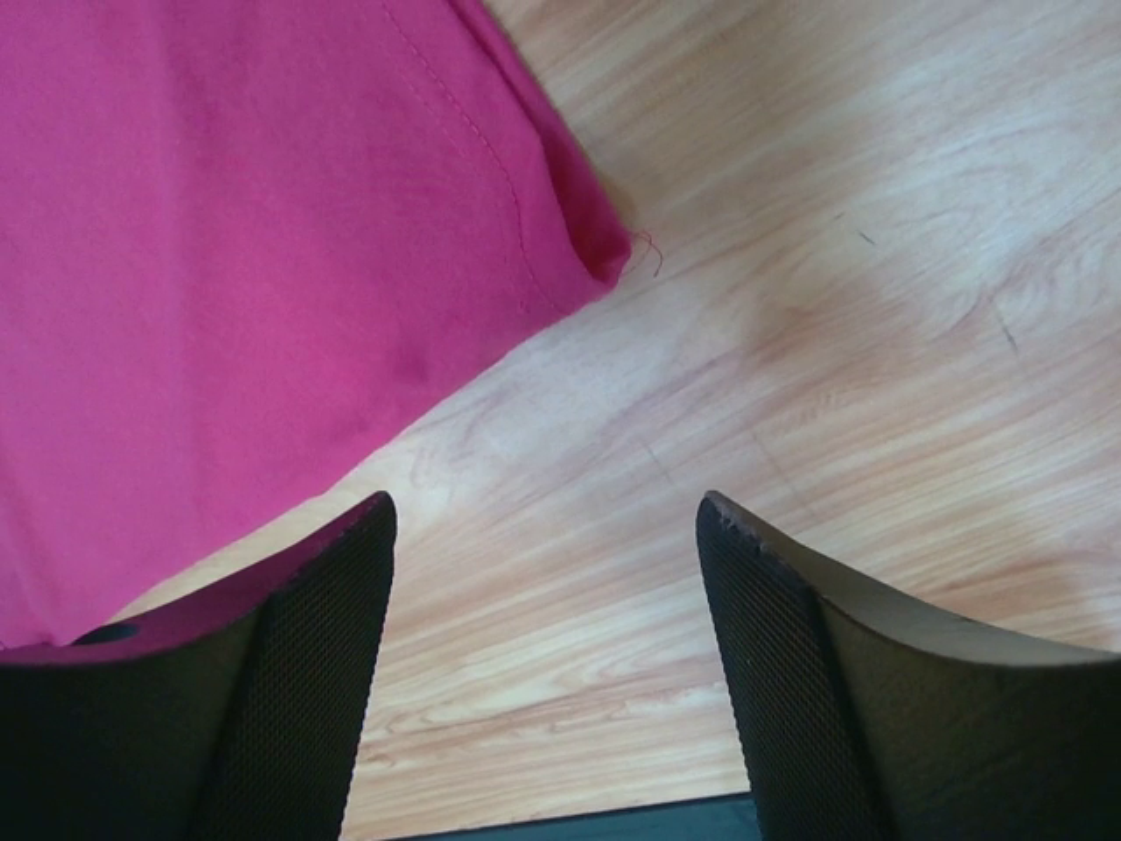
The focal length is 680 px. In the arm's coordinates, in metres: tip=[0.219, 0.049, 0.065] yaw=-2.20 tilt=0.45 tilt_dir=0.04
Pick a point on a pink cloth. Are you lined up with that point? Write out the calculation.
Pink cloth: at (289, 214)
Where the gripper would land: (602, 401)
Offset right in the image: about -0.091 m
Offset up in the image: about 0.047 m
Image right, in the arm's axes = (cos(yaw), sin(yaw)) = (cos(-2.20), sin(-2.20)) = (-0.589, -0.808)
Image up, in the arm's axes = (-sin(yaw), cos(yaw)) = (0.808, -0.589)
Move = offset right * image right + offset up * image up = -0.091 * (-0.589, -0.808) + 0.047 * (0.808, -0.589) = (0.092, 0.046) m
Goal = tip + move = (0.219, 0.049) + (0.092, 0.046) = (0.311, 0.095) m
Distance to move = sqrt(0.092^2 + 0.046^2) = 0.103 m
Lined up (within 0.02 m)? 0.103 >= 0.02, so no
